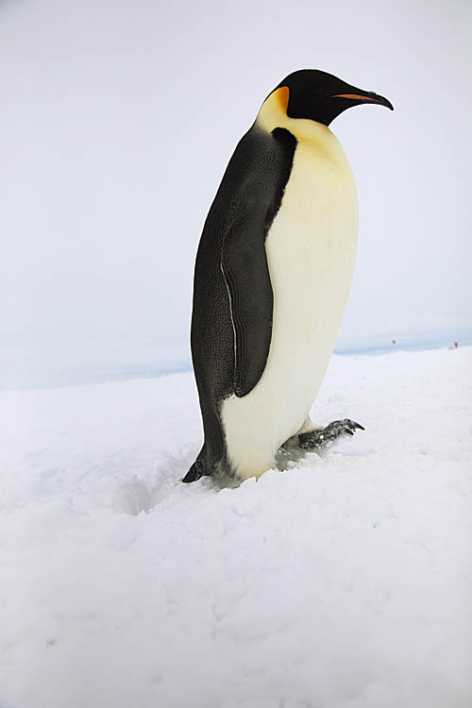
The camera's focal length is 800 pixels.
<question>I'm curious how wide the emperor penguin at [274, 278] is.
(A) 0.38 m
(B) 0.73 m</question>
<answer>(A) 0.38 m</answer>
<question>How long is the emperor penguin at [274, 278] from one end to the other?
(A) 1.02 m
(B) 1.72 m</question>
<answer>(A) 1.02 m</answer>
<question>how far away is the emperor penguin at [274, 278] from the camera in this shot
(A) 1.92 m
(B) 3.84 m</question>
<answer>(A) 1.92 m</answer>
